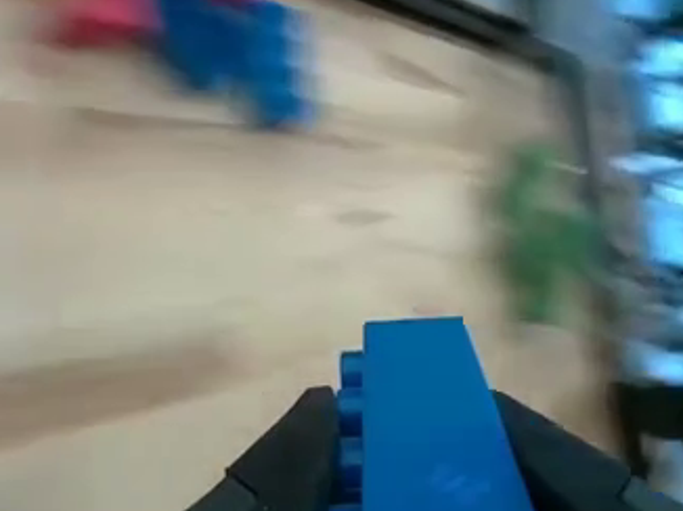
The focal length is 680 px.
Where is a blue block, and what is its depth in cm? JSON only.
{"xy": [436, 472], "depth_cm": 7.8}
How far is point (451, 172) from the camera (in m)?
0.518
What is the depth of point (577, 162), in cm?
70.0
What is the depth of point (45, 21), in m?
0.275
